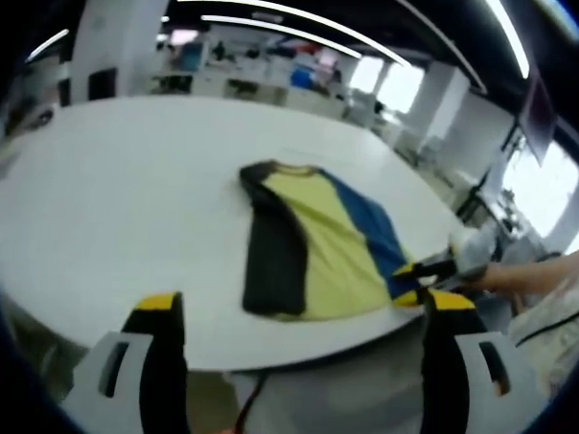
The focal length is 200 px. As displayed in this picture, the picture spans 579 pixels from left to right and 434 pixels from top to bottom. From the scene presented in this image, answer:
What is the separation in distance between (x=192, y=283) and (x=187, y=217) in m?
0.130

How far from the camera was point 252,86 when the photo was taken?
4225 mm

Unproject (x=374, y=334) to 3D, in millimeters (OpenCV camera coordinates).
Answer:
(128, 185, 259)

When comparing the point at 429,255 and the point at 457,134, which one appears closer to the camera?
the point at 429,255

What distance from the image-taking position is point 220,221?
35.3 cm

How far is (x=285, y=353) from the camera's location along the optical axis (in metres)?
0.218

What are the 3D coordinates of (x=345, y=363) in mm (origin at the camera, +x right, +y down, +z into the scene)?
(75, 210, 227)

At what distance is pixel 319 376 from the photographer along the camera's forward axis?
20.7cm

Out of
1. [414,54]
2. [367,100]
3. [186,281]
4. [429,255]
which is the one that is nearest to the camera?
[186,281]

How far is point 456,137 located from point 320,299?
18.786ft

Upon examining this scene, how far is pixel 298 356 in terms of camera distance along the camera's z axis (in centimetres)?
21.8

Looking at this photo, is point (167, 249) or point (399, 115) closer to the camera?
point (167, 249)

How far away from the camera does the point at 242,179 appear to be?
419 millimetres

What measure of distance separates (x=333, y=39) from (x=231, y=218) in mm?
8355

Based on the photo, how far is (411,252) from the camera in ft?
1.417

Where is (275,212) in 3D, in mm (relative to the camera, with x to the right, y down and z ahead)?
(-26, -9, 388)

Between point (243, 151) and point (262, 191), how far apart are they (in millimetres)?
224

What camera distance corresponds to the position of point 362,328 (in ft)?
0.875

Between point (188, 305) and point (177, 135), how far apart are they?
0.533 metres

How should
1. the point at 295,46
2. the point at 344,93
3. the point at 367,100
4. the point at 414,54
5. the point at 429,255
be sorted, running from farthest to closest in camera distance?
the point at 295,46 → the point at 414,54 → the point at 344,93 → the point at 367,100 → the point at 429,255

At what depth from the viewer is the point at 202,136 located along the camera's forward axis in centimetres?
57.2

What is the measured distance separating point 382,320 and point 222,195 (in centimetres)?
37.9

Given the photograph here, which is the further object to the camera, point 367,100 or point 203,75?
point 367,100
